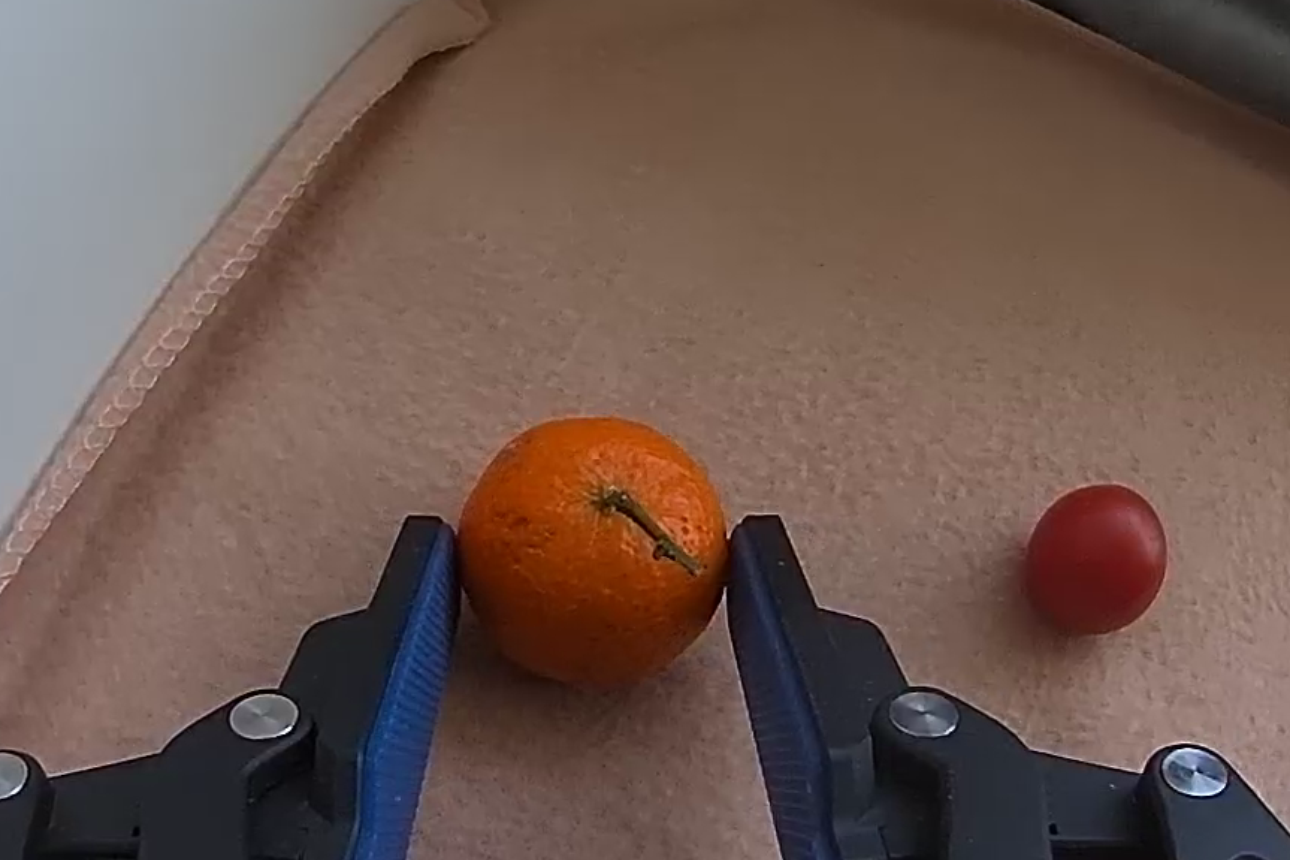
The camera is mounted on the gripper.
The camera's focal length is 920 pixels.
The true width of the orange is 3.4cm.
In this image, the depth of the orange is roughly 10.6cm.
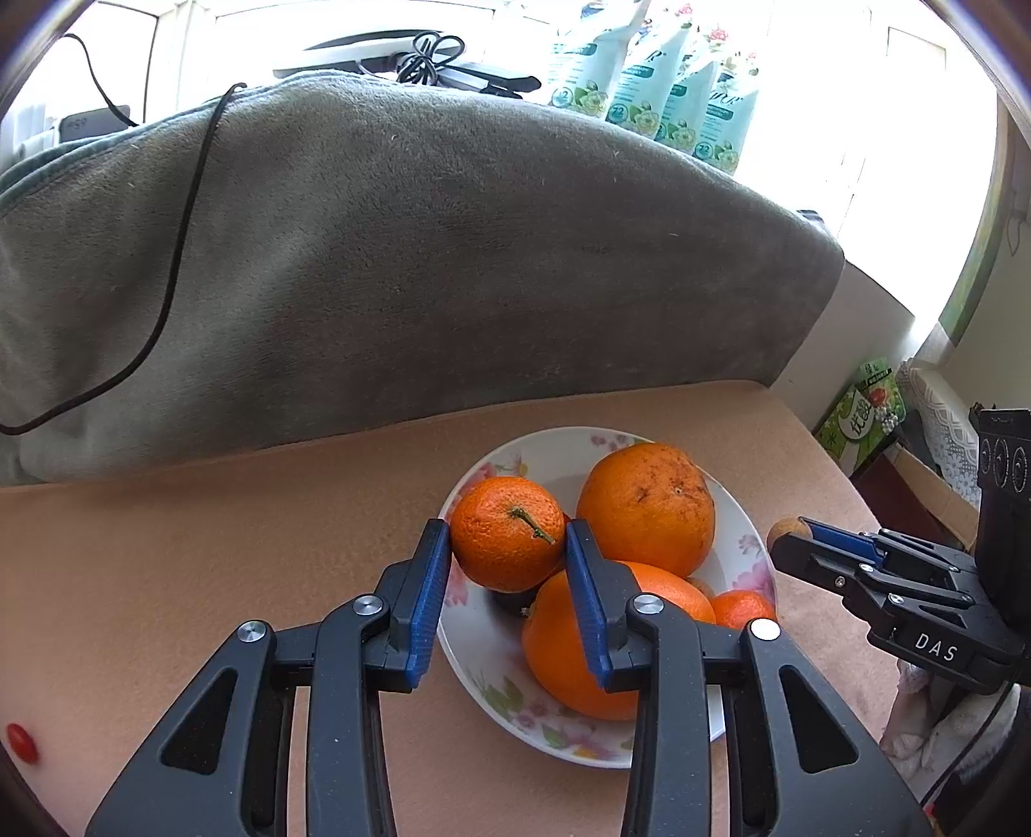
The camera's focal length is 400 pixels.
The true width of the mandarin is 3.7cm.
In this image, the depth of the flowered plate is roughly 13.8cm.
